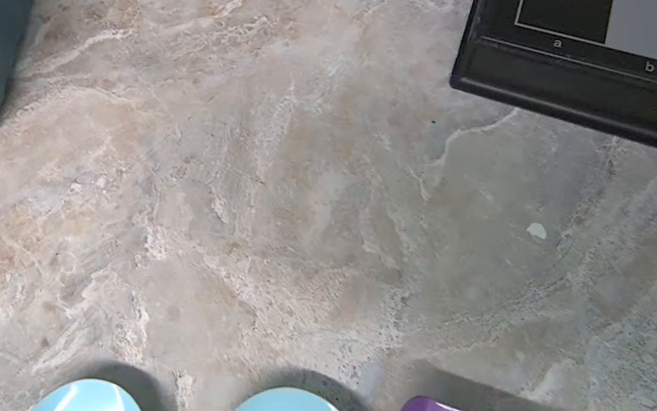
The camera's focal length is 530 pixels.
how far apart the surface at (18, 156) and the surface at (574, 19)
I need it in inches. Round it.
12 in
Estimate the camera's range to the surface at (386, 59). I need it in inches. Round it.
13 in
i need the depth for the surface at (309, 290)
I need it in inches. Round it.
11 in
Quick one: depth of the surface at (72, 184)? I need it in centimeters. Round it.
29 cm
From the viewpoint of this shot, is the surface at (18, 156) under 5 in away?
nope
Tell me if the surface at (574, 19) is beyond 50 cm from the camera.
nope
